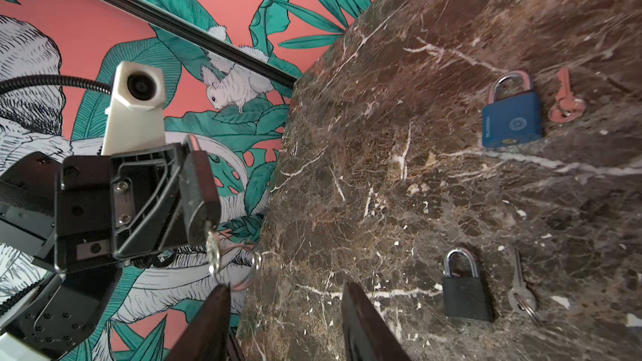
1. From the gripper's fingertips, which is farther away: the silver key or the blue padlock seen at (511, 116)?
blue padlock
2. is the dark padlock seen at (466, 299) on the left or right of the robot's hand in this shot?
right
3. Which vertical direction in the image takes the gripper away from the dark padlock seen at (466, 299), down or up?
up
